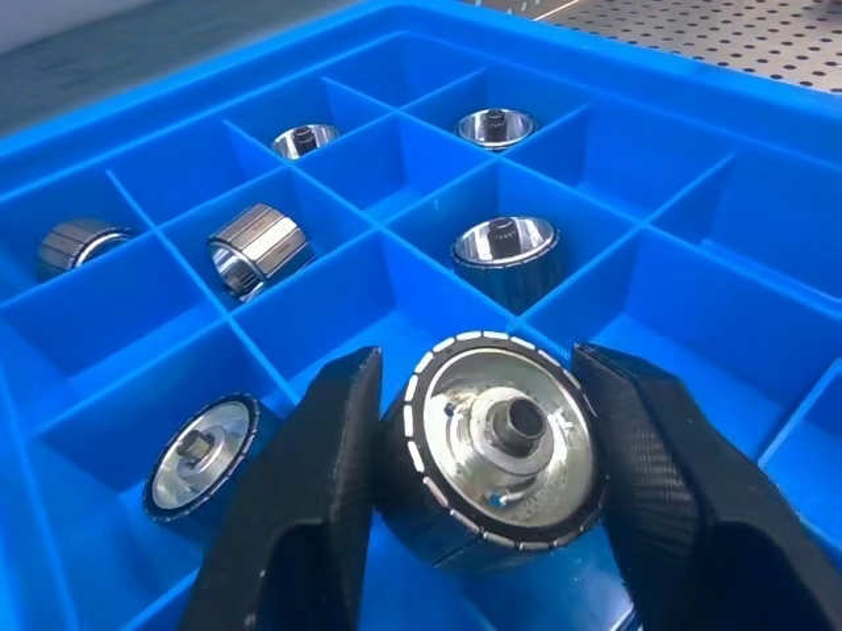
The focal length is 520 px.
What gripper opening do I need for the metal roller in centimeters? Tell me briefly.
Maybe 3.7 centimeters.
